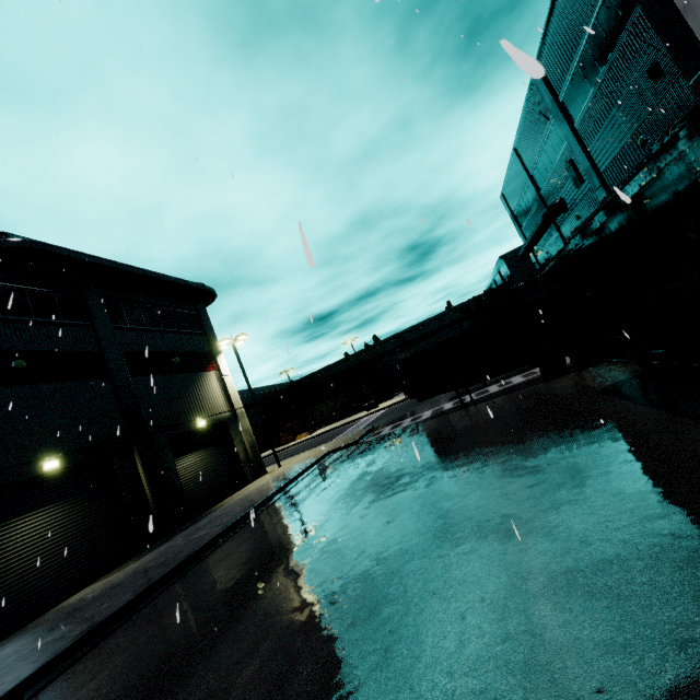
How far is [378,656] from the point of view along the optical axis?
3881 mm

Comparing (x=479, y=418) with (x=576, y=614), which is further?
(x=479, y=418)

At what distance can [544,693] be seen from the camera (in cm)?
277

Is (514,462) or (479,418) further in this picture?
(479,418)

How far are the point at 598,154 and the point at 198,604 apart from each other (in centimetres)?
2389

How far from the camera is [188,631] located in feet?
21.0

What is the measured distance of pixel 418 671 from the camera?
3480 millimetres

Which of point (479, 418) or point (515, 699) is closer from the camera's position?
point (515, 699)

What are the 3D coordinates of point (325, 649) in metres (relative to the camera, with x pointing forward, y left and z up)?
(4.38, 0.31, -3.74)

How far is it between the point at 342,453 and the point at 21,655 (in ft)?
47.2

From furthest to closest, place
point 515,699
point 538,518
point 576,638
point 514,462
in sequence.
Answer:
1. point 514,462
2. point 538,518
3. point 576,638
4. point 515,699

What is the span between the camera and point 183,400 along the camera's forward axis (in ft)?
67.4

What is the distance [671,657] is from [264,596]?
19.8ft

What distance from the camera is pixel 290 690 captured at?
155 inches

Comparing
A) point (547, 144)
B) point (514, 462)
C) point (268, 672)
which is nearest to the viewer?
point (268, 672)

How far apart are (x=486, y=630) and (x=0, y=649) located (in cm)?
1331

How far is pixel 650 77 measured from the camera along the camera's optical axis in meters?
12.4

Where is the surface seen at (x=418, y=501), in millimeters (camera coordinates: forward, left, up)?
(7969, -1556, -3449)

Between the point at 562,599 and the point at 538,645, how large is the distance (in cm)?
62

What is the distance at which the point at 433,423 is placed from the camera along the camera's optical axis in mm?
17359

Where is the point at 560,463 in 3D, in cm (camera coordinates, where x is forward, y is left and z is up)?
(680, -409, -220)

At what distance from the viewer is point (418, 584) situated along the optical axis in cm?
488

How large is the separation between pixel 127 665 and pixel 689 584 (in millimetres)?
8298
